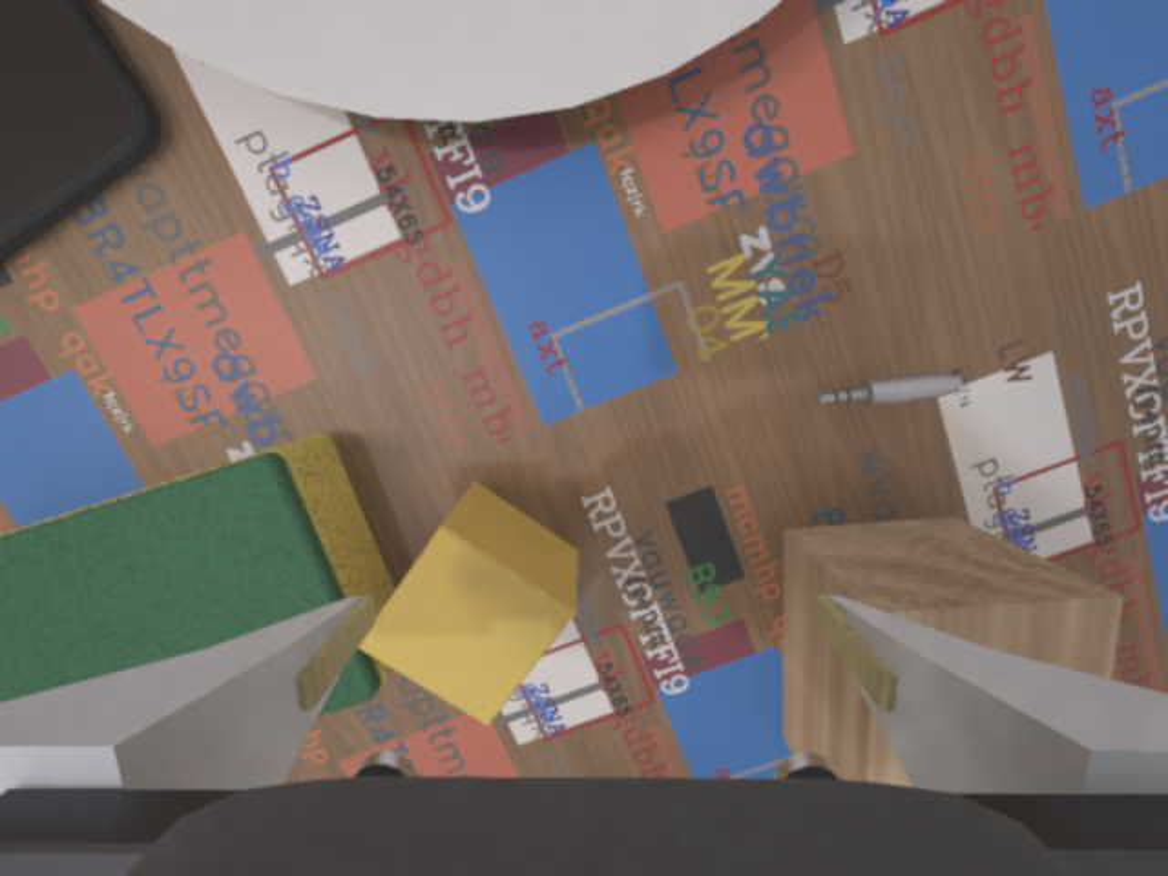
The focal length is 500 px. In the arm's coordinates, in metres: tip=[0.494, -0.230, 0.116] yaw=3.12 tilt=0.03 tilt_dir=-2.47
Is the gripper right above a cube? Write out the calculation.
Cube: at (479, 604)
Spot straight below the gripper: (588, 509)
Error right in the picture ~ -0.027 m
Error up in the picture ~ -0.011 m
Picture right, in the arm's axes = (cos(yaw), sin(yaw)) = (cos(3.12), sin(3.12)) = (-1.000, 0.022)
Picture up, in the arm's axes = (-sin(yaw), cos(yaw)) = (-0.022, -1.000)
Move = error right * picture right + error up * picture up = -0.027 * (-1.000, 0.022) + (-0.011) * (-0.022, -1.000) = (0.027, 0.010) m
Goal = tip + move = (0.494, -0.230) + (0.027, 0.010) = (0.521, -0.220) m
Distance to move = sqrt(0.027**2 + 0.010**2) = 0.029 m
Lined up (within 0.02 m)? 0.029 >= 0.02, so no
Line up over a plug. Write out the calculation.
Plug: at (896, 389)
Spot straight below the gripper: (588, 509)
Error right in the picture ~ 0.087 m
Error up in the picture ~ 0.037 m
Picture right, in the arm's axes = (cos(yaw), sin(yaw)) = (cos(3.12), sin(3.12)) = (-1.000, 0.022)
Picture up, in the arm's axes = (-sin(yaw), cos(yaw)) = (-0.022, -1.000)
Move = error right * picture right + error up * picture up = 0.087 * (-1.000, 0.022) + 0.037 * (-0.022, -1.000) = (-0.088, -0.035) m
Goal = tip + move = (0.494, -0.230) + (-0.088, -0.035) = (0.406, -0.265) m
Distance to move = sqrt((-0.088)**2 + (-0.035)**2) = 0.095 m
Lined up already (within 0.02 m)? 0.095 >= 0.02, so no
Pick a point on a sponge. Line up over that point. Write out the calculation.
Sponge: at (188, 572)
Spot straight below the gripper: (588, 509)
Error right in the picture ~ -0.101 m
Error up in the picture ~ -0.005 m
Picture right, in the arm's axes = (cos(yaw), sin(yaw)) = (cos(3.12), sin(3.12)) = (-1.000, 0.022)
Picture up, in the arm's axes = (-sin(yaw), cos(yaw)) = (-0.022, -1.000)
Move = error right * picture right + error up * picture up = -0.101 * (-1.000, 0.022) + (-0.005) * (-0.022, -1.000) = (0.101, 0.003) m
Goal = tip + move = (0.494, -0.230) + (0.101, 0.003) = (0.595, -0.227) m
Distance to move = sqrt(0.101**2 + 0.003**2) = 0.101 m
Lined up already (within 0.02 m)? 0.101 >= 0.02, so no
